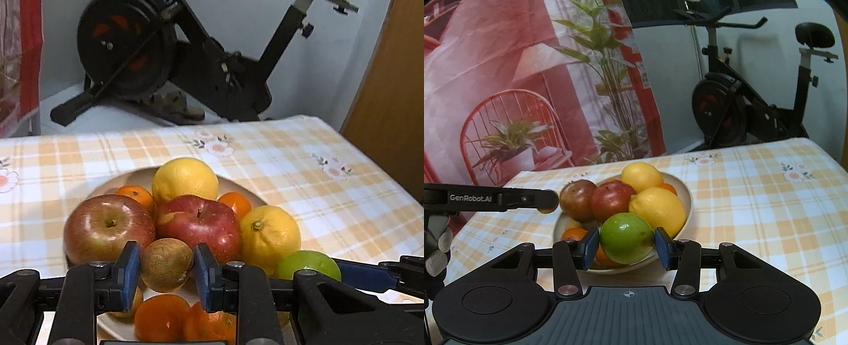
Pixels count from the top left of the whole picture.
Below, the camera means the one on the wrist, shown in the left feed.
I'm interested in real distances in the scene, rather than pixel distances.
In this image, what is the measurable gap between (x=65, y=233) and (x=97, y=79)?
1.29 m

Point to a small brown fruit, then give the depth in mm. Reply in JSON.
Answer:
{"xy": [166, 265], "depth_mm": 140}

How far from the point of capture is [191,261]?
0.479 feet

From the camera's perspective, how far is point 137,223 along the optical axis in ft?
0.72

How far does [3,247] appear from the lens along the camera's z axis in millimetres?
229

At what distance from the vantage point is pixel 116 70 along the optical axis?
127.7 centimetres

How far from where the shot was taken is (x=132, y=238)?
211mm

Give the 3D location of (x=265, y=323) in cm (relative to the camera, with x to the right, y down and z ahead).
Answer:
(1.4, 3.5, 7.2)

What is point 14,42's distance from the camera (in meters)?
0.69

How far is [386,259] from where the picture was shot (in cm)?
33.3

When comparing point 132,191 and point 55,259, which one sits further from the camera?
point 132,191

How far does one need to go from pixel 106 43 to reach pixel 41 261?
3.927 feet

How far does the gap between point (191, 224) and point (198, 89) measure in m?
1.08

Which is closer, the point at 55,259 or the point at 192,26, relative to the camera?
the point at 55,259

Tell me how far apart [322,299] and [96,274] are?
2.78 inches

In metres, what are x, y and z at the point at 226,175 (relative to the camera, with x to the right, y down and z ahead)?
(0.017, 0.003, 0.386)

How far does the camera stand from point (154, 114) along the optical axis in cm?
142.5

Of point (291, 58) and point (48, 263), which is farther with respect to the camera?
point (291, 58)
